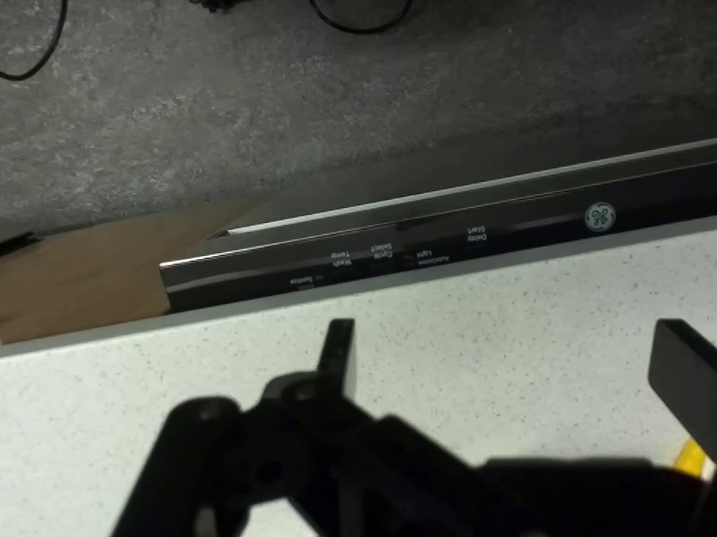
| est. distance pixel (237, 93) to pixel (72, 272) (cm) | 61.0 |
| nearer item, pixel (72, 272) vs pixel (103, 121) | pixel (72, 272) |
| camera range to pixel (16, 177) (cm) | 123.1 |
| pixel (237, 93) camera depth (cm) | 114.2 |
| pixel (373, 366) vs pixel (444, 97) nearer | pixel (373, 366) |
